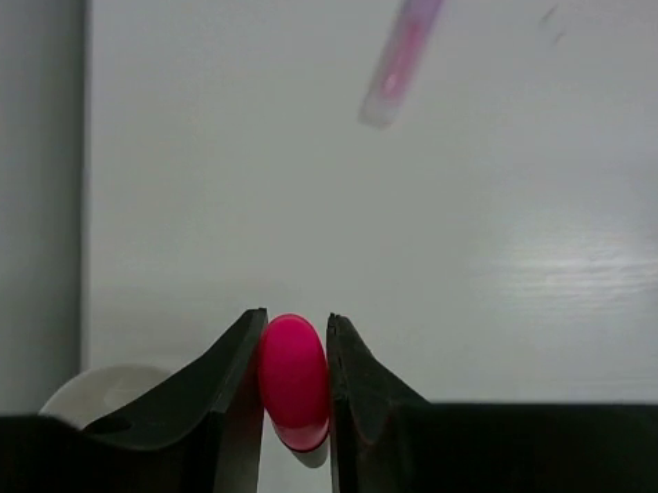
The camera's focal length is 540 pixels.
> Report the depth value at the white tub at 109,388. (Unit: inches)
~13.1 in.
> For this photo, is the surface at 458,142 or the pink cap at 293,379 closer to the camera?
The pink cap at 293,379.
> Distance of the surface at 126,318 from the lens? (Unit: inches)
~16.2 in.
> Could you check if the surface at 610,115 is closer to the camera than 30 in? (Y/N)
Y.
> Between the white tub at 109,388 and the pink cap at 293,379, what's the distance? (Unit: inches)
~10.5 in.
> In three-dimensional space, how far apart are the surface at 173,200 and the surface at 615,377? (Unit: inches)
~13.2 in.
